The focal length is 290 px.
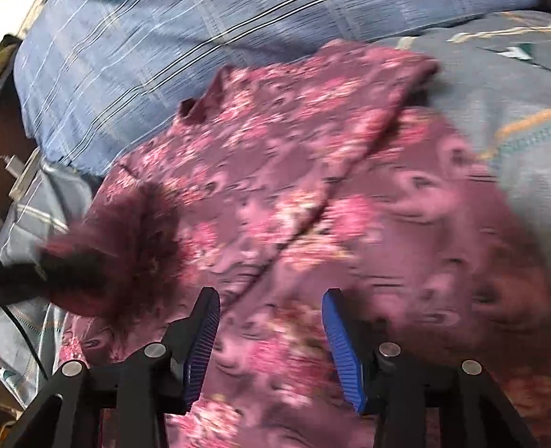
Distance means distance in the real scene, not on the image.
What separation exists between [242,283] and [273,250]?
0.03 m

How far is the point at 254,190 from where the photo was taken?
0.663ft

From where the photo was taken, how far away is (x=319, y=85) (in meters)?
0.25

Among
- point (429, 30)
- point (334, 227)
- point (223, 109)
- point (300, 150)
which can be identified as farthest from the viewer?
point (223, 109)

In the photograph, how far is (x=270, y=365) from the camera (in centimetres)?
13.9

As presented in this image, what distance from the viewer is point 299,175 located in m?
0.18

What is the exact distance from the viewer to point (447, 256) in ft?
0.34

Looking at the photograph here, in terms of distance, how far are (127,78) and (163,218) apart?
30.4cm

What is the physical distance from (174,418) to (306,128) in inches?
8.93

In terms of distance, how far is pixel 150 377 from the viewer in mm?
64

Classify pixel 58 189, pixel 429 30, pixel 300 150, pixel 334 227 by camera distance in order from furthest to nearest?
pixel 58 189
pixel 429 30
pixel 300 150
pixel 334 227

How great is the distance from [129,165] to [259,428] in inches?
18.18

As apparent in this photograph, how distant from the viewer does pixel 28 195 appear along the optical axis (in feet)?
1.66

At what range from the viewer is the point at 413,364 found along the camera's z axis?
0.07 meters

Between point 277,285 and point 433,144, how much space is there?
11.5 centimetres

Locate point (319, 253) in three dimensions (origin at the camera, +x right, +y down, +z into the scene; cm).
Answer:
(2.3, 1.6, 15.1)

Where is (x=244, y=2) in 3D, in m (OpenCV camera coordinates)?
(-0.038, -0.289, 0.298)

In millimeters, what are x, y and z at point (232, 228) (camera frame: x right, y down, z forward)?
(-29, 3, 196)

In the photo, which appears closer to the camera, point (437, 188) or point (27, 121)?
point (437, 188)

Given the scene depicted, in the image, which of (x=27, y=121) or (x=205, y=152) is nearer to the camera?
(x=205, y=152)

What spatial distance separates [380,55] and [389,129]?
91mm

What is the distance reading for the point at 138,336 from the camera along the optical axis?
7.74 inches

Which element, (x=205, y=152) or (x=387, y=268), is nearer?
(x=387, y=268)
